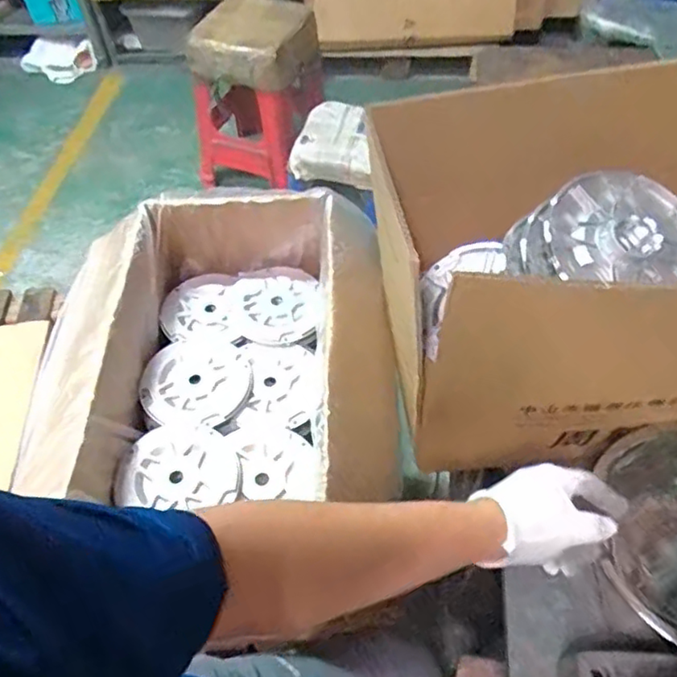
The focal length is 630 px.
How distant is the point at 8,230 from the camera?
6.622ft

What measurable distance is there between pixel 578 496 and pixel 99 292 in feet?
1.889

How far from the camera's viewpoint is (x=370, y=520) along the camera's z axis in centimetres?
43.6

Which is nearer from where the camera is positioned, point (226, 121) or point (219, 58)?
point (219, 58)

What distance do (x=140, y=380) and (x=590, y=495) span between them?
51.5 cm

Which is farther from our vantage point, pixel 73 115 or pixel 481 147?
pixel 73 115

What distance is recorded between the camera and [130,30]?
2.254m

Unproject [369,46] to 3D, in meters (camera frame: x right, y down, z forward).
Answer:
(0.101, -0.962, 2.114)

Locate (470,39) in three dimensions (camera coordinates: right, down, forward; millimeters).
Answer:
(434, -987, 2141)

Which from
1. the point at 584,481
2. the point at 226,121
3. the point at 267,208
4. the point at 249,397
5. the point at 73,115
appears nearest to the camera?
the point at 584,481

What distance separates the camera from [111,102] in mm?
2222

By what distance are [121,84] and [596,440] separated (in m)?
2.150

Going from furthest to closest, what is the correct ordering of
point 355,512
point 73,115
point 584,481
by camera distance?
point 73,115
point 584,481
point 355,512

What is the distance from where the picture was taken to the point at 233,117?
202.1cm

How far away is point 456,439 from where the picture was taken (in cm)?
73.3

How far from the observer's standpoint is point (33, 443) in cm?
63.9

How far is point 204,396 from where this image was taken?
0.758 m

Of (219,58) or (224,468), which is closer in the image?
(224,468)

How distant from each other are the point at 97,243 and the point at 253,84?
105.9cm

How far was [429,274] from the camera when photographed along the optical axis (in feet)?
2.151

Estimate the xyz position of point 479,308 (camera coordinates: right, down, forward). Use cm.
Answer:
(14.2, -2.9, 64.2)

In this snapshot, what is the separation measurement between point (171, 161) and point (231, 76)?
68.0cm

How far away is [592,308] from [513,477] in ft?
0.701
